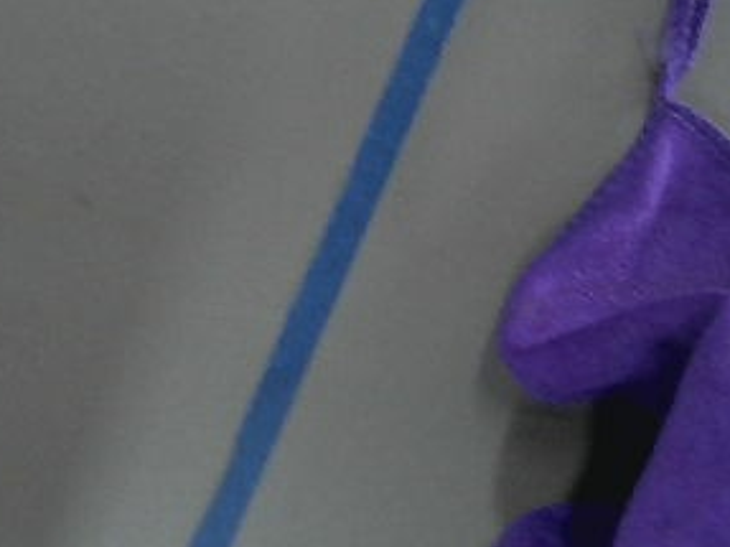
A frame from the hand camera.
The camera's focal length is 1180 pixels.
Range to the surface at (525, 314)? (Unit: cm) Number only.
29.2
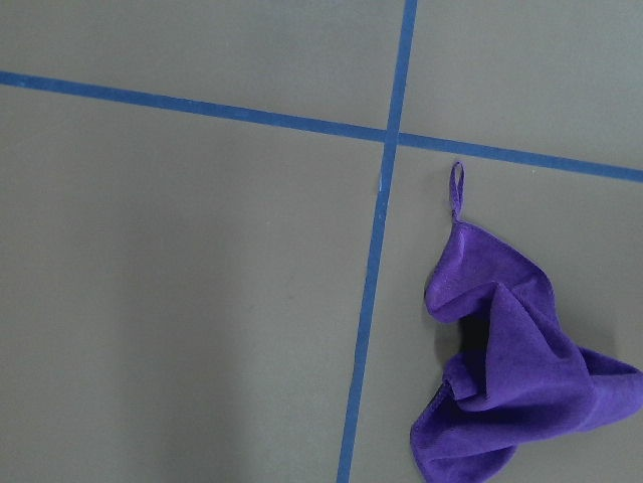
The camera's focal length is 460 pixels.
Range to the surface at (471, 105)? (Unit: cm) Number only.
38.0
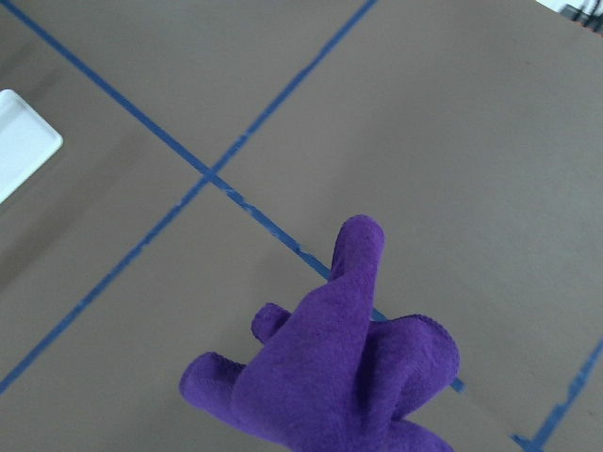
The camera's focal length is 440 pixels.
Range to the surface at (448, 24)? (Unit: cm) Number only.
50.4
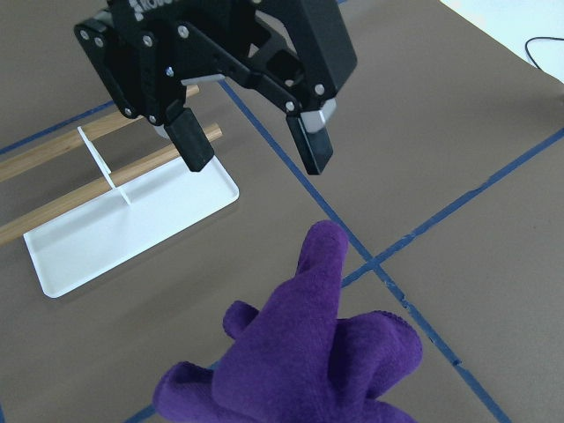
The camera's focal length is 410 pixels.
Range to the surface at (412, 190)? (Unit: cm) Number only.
50.8
